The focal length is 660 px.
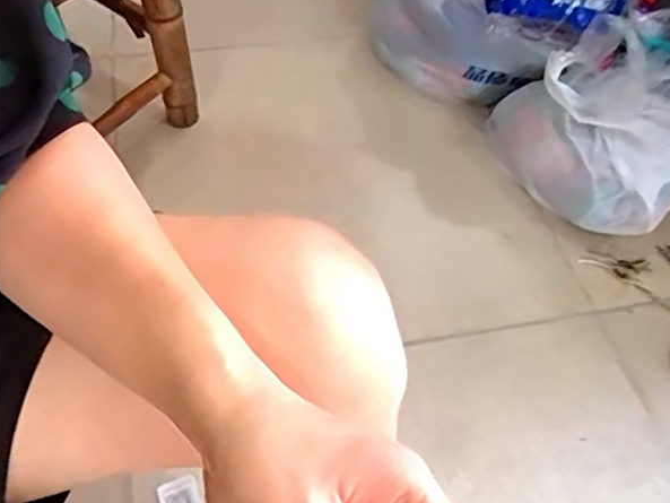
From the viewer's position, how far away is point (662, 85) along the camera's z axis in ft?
2.98

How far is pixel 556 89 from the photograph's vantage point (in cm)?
89.5

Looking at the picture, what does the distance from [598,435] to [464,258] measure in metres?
0.29

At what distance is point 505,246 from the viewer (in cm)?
95.8

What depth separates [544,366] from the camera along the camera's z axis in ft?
2.73

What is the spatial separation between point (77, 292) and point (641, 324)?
77.1 centimetres

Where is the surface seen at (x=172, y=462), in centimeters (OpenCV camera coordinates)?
(-9.2, 11.9, 38.1)

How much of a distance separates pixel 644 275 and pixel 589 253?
0.08m

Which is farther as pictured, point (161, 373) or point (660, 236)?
point (660, 236)

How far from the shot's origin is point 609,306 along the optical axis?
87.5 centimetres

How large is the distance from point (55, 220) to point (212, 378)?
0.360 feet

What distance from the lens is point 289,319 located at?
0.32 metres

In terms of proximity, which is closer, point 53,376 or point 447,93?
point 53,376

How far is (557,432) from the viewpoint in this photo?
0.78 meters

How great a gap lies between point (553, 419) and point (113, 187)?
25.06 inches

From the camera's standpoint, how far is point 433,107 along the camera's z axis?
1110mm

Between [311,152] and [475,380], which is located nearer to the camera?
[475,380]

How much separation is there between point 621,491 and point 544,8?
60.6 centimetres

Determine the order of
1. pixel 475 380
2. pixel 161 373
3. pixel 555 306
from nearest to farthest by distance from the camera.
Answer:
pixel 161 373 < pixel 475 380 < pixel 555 306

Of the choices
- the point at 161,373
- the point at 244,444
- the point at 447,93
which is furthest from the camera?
the point at 447,93

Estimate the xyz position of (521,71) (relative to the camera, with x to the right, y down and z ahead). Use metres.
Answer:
(0.277, -0.267, 0.970)

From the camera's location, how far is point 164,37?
2.819ft

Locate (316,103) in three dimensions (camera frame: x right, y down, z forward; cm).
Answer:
(-3.3, -26.7, 117.6)
